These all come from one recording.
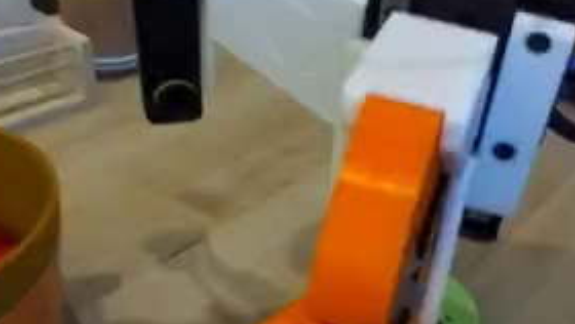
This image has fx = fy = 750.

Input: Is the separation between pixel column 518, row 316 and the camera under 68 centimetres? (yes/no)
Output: yes
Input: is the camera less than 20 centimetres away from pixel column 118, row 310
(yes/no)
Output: no
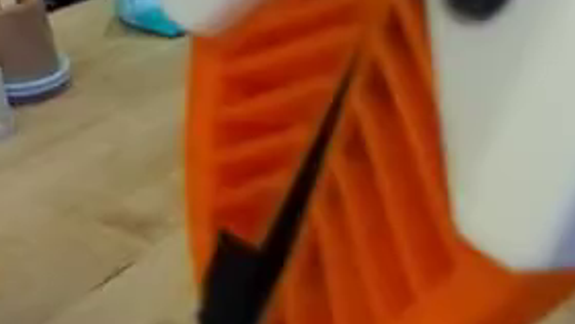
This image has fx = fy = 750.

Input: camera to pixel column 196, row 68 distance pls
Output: about 15.8 centimetres
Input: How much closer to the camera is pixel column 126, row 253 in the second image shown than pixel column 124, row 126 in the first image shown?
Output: 10.7 centimetres
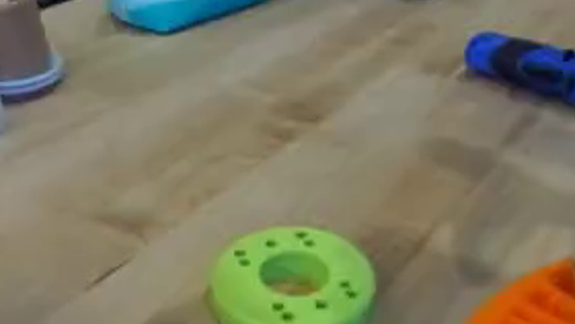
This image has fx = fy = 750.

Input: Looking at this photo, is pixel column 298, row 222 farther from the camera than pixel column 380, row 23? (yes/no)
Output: no
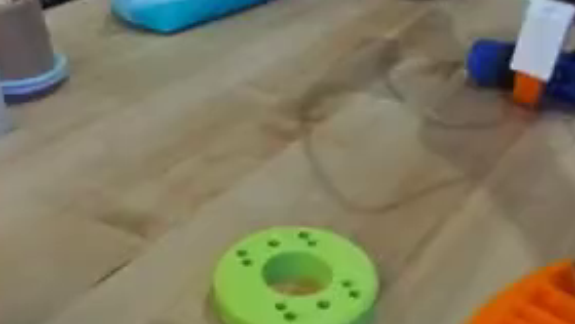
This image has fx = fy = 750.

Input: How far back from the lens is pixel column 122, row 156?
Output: about 53.7 centimetres
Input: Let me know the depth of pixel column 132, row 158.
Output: about 53.5 centimetres
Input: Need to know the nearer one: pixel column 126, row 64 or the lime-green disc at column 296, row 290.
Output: the lime-green disc at column 296, row 290
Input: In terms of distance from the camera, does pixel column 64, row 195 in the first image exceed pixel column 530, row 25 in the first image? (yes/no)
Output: yes
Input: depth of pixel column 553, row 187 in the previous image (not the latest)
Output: about 51.9 centimetres
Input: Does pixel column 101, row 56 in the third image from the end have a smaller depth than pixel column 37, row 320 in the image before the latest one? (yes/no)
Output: no
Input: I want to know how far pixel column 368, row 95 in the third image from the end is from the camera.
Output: about 12.5 centimetres
